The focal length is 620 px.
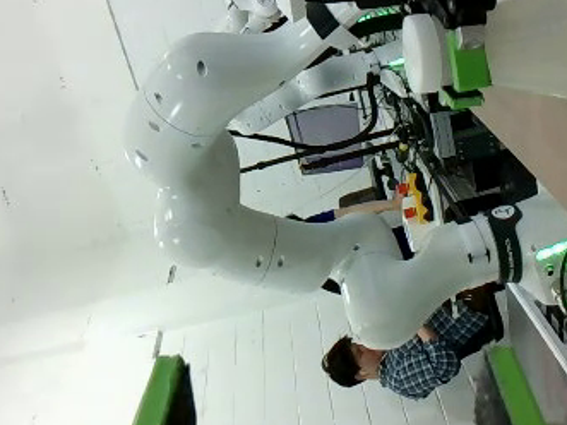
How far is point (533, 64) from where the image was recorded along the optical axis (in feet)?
1.349

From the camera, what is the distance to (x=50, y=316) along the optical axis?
13.858 ft

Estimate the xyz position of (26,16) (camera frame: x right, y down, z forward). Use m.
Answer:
(-1.813, -1.369, 3.976)

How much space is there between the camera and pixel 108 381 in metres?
3.543

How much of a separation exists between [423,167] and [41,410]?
2.659 meters

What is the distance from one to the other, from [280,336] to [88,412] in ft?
3.995

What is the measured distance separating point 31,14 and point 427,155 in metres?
3.163

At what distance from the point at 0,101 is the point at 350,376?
3.153m

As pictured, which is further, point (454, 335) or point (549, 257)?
point (454, 335)

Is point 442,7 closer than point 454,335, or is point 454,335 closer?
point 442,7

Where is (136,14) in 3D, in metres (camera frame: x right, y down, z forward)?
(-1.048, -1.393, 4.170)

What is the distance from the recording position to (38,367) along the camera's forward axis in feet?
12.278

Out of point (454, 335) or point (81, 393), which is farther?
point (81, 393)

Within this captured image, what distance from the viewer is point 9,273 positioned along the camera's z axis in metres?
4.830

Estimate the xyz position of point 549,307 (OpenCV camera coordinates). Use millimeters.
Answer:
(467, 169, 1021)

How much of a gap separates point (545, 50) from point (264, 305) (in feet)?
11.874

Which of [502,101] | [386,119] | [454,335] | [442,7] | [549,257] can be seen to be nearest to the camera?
[442,7]

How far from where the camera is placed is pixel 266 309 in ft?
12.841

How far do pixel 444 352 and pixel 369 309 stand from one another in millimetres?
2134

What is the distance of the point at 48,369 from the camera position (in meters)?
3.702

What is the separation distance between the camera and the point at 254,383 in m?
3.354

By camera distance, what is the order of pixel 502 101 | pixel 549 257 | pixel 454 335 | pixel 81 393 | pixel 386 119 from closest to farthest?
1. pixel 502 101
2. pixel 549 257
3. pixel 386 119
4. pixel 454 335
5. pixel 81 393

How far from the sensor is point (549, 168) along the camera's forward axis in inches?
25.45
